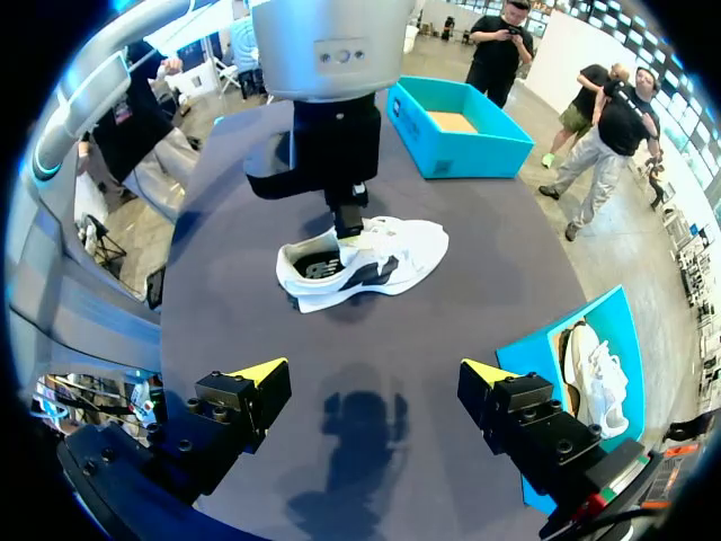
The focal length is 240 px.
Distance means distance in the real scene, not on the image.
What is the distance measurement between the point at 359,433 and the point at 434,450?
0.125m

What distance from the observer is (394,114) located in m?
0.588

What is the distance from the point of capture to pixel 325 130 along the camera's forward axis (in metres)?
0.138

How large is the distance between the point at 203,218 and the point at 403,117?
0.575 m

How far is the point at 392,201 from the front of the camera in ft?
1.607

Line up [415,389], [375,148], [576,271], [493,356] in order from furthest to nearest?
1. [576,271]
2. [493,356]
3. [415,389]
4. [375,148]

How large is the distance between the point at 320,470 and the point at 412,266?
36.8cm

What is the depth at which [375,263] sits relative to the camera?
340 mm

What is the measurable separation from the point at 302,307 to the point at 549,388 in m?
0.358

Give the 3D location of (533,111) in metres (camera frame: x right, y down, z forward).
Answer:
(2.763, -2.911, 2.683)

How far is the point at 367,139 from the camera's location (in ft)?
0.511

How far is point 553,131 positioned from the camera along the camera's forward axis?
245.7 cm

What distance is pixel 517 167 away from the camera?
522 mm

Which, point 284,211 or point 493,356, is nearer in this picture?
point 493,356

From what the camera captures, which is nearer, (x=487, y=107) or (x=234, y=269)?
(x=234, y=269)

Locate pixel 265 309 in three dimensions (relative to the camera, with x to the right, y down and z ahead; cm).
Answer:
(-19.1, 5.6, 37.7)

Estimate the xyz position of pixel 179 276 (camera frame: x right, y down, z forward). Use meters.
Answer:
(-0.425, -0.001, 0.385)

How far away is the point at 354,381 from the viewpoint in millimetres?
342

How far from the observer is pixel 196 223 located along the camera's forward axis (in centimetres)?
44.0

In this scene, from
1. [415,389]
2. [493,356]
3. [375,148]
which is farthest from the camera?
[493,356]

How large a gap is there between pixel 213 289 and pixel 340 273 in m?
0.274

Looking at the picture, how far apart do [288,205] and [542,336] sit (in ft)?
1.698

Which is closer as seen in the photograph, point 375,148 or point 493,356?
point 375,148
